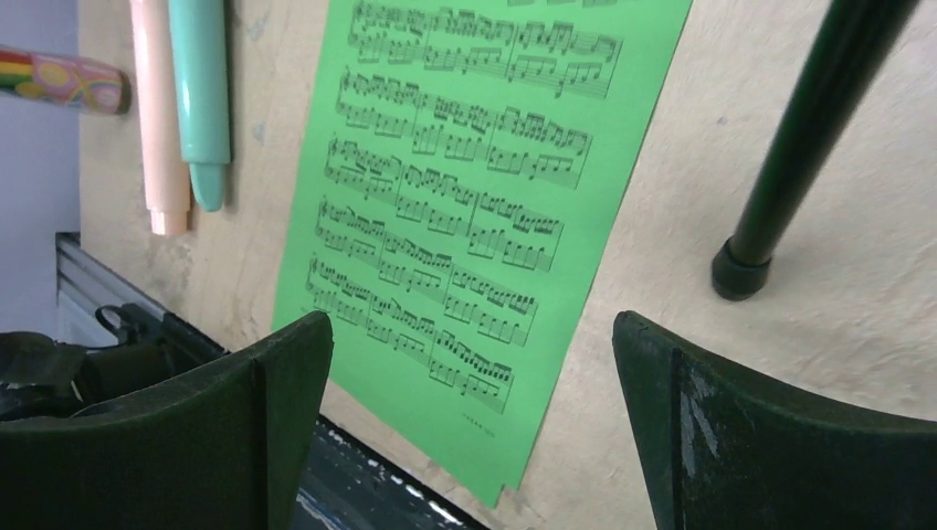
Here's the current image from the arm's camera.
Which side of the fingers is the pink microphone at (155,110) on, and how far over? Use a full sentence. To be in line with the pink microphone at (155,110), the fingertips should slide 24.1 cm to the left.
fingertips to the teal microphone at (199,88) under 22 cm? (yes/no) No.
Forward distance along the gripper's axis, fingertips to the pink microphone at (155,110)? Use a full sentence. Projected onto the approach axis, the distance from the fingertips to the pink microphone at (155,110) comes to 23.6 cm.
